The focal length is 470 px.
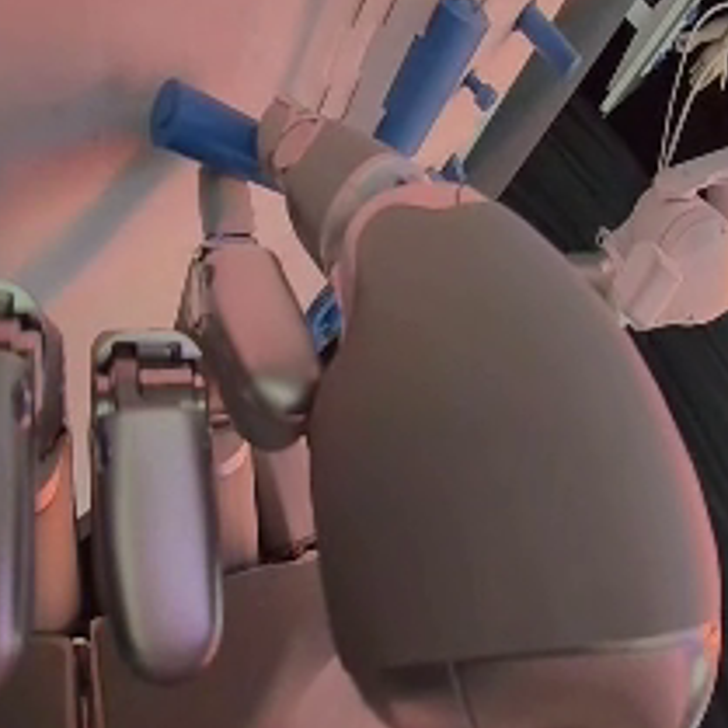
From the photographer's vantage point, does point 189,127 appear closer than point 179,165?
Yes

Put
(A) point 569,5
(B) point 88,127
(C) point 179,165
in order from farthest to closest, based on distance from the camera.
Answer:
(A) point 569,5
(C) point 179,165
(B) point 88,127

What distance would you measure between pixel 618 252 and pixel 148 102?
37.5 centimetres

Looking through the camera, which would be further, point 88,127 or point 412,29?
point 412,29

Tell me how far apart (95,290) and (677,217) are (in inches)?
15.53

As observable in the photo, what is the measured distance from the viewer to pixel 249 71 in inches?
5.19

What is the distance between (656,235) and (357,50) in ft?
1.00

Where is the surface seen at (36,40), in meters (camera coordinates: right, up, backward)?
(-0.069, 0.053, -0.073)

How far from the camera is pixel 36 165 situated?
0.313 feet

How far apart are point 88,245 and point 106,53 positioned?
58 millimetres

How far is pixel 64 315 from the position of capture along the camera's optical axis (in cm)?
14.5

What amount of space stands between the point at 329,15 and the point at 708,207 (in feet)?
1.14

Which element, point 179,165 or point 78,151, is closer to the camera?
point 78,151

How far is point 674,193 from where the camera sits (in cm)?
33.3

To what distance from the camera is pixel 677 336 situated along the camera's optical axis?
164.6 cm

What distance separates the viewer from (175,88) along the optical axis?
0.11m

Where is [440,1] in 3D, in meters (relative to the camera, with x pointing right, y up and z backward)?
(0.029, 0.102, -0.144)

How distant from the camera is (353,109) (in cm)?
17.1

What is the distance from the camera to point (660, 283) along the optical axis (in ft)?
1.05

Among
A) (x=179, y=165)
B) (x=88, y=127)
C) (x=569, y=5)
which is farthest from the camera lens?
(x=569, y=5)

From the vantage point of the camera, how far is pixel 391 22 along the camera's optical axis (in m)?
0.14

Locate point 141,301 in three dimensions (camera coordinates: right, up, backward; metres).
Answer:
(-0.092, 0.019, -0.179)

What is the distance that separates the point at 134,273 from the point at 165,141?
0.06m
